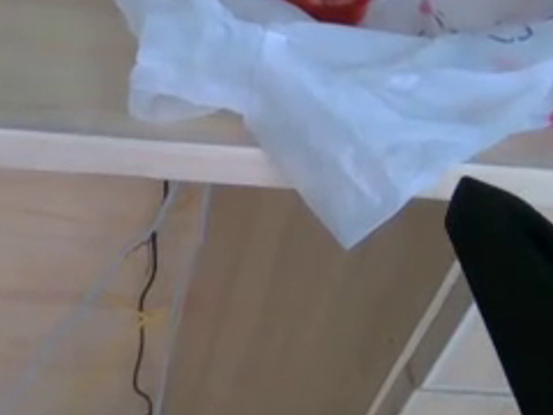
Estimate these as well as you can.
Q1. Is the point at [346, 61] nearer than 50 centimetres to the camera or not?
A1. Yes.

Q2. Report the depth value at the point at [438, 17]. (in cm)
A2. 41.1

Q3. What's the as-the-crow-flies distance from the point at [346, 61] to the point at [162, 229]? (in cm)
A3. 63.6

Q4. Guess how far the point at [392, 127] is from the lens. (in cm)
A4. 26.9

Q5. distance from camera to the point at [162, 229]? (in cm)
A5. 89.9

